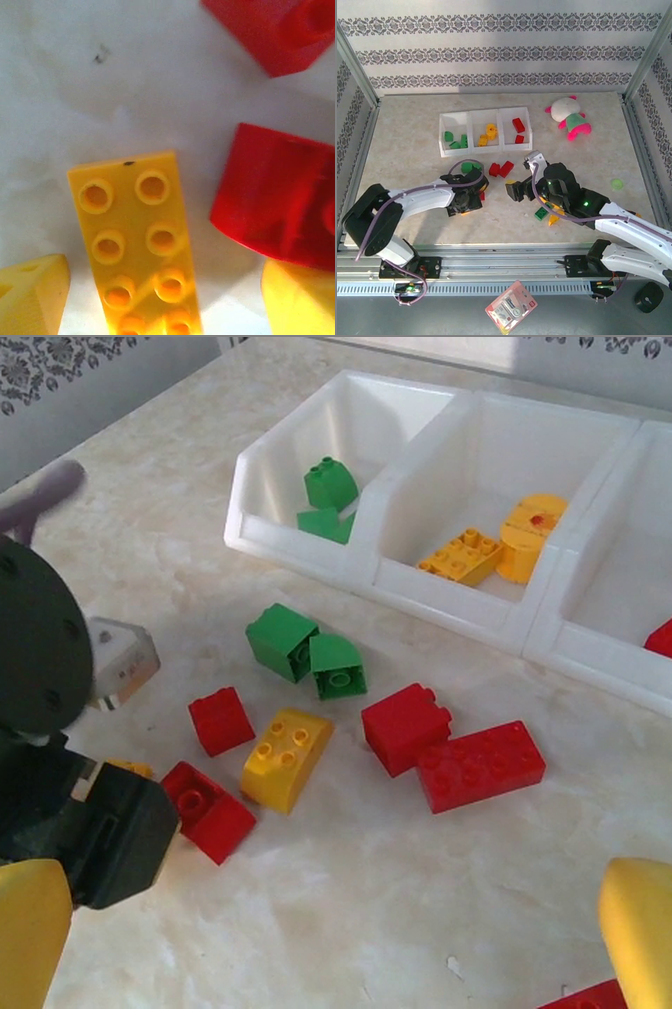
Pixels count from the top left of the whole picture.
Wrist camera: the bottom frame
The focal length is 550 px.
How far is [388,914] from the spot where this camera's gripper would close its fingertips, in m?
0.20

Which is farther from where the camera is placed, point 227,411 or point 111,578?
point 227,411

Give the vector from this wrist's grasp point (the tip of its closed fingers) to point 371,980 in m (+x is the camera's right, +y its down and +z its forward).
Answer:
(0.017, 0.109, 0.165)

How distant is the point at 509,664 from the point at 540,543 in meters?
0.09

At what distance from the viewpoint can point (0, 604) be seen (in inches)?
5.70

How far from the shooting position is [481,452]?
43.5 cm

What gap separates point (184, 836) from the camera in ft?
0.96

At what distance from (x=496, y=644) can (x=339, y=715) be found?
0.11 m

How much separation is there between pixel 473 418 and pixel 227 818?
33.1 centimetres

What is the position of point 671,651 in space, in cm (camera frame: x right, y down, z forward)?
(19.5, -1.3, 31.9)

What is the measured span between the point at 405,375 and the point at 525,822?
521 millimetres

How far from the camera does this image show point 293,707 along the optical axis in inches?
14.18

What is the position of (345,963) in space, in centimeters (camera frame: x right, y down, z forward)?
(0.4, 14.1, 26.4)

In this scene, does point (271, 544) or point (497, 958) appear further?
point (271, 544)

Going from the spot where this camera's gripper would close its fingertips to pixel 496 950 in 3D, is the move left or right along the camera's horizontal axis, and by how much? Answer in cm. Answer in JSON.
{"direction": "right", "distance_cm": 7.6}

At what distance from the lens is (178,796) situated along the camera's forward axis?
1.014 feet

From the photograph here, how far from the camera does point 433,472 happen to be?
386 millimetres

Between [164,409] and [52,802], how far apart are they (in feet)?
1.88

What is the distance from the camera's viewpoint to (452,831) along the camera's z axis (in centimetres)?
29.6

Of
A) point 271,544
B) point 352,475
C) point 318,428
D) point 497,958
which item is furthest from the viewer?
point 352,475

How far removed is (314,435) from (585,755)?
0.32m

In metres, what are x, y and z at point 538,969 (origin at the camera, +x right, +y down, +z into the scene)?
(0.093, 0.137, 0.251)

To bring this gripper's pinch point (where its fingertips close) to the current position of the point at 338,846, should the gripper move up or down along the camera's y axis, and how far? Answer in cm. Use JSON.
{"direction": "down", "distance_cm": 5.8}

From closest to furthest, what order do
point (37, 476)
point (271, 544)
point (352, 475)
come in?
point (271, 544), point (352, 475), point (37, 476)

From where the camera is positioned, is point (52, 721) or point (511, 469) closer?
point (52, 721)

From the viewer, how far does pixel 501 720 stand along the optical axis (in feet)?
1.09

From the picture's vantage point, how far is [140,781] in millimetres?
244
